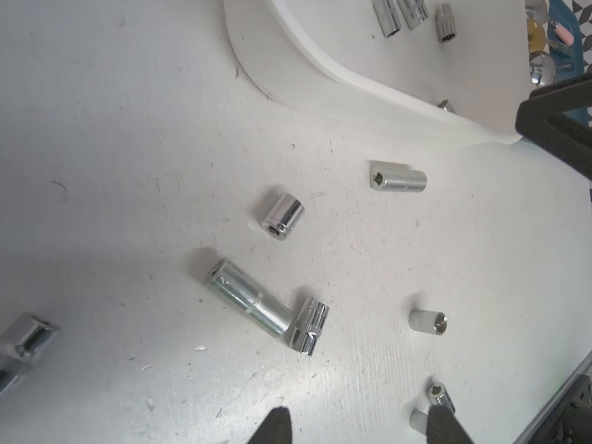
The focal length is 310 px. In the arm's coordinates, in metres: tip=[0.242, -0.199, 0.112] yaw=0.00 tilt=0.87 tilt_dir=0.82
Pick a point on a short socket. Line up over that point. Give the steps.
Short socket: pixel (427, 321)
Going straight down, the gripper lands at: (228, 350)
Gap right in the image ≈ 0.149 m
Gap up in the image ≈ 0.004 m
Image right, in the arm's axes = (cos(yaw), sin(yaw)) = (cos(0.00), sin(0.00)) = (1.000, 0.000)
Image up, in the arm's axes = (-sin(yaw), cos(yaw)) = (0.000, 1.000)
Move = gap right × image right + gap up × image up = 0.149 × (1.000, 0.000) + 0.004 × (0.000, 1.000) = (0.149, 0.004) m
Target = tip + move = (0.242, -0.199) + (0.149, 0.004) = (0.391, -0.195) m
Distance to move = √(0.149² + 0.004²) = 0.149 m
Lined up before moving (within 0.02 m)? 0.149 ≥ 0.02, so no
